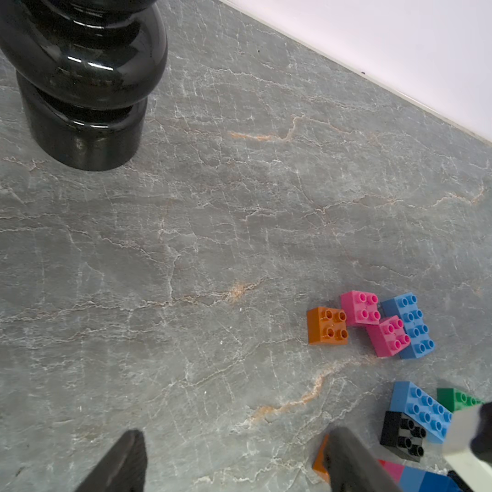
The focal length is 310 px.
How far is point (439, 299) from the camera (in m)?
0.405
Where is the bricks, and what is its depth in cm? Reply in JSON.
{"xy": [389, 337], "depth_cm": 32.3}
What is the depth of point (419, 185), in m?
0.463
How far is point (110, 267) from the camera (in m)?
0.249
